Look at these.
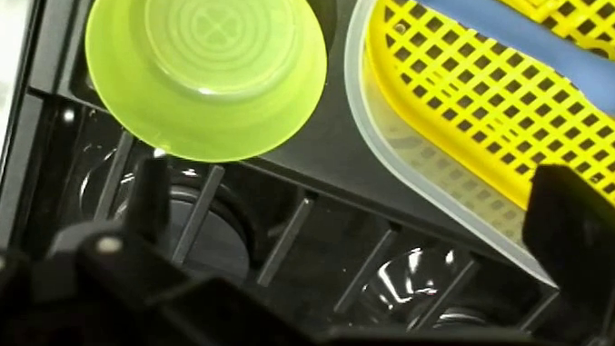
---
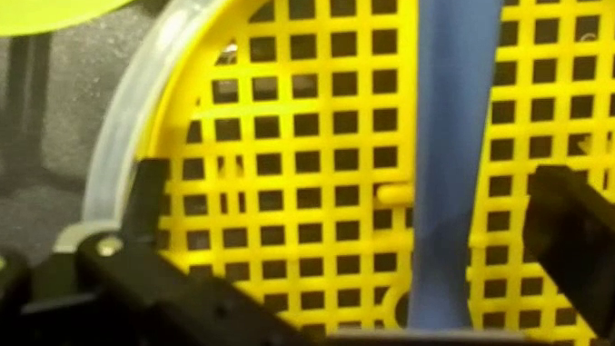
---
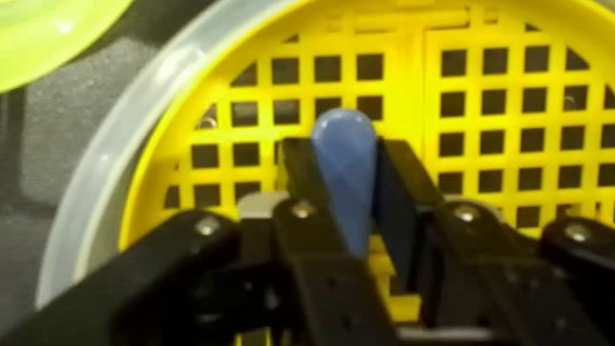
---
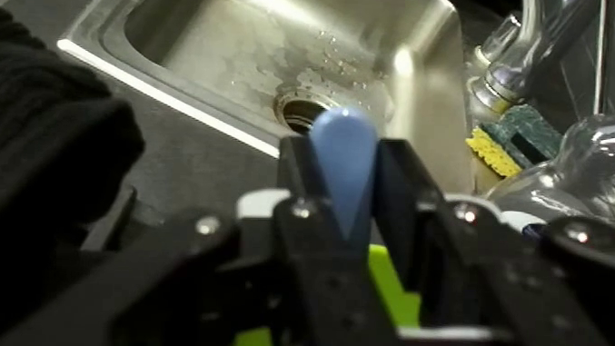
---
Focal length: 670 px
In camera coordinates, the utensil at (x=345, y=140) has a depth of 16.2 centimeters.
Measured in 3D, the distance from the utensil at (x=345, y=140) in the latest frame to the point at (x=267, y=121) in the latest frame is 41.4 centimeters.
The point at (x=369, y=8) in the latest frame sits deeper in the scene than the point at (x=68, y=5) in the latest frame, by 42.9 centimeters.
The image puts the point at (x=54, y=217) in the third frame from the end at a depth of 21.2 centimeters.
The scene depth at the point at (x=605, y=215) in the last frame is 39.2 centimeters.
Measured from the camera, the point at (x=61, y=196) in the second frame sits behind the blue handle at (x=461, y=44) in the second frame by 6.8 centimeters.
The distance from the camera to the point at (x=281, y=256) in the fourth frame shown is 11.5 centimeters.
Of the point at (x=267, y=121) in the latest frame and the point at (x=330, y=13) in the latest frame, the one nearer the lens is the point at (x=267, y=121) in the latest frame.
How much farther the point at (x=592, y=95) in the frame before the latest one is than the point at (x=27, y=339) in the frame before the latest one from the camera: 8.9 centimeters.
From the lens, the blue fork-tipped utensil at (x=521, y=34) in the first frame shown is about 29.9 centimeters away.
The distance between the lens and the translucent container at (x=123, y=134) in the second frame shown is 15.2 centimeters.
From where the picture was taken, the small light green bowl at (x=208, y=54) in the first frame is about 37.0 centimeters away.
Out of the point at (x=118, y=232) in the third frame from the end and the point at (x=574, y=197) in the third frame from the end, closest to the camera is the point at (x=118, y=232) in the third frame from the end.
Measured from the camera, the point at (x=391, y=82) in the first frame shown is 35.5 centimeters away.
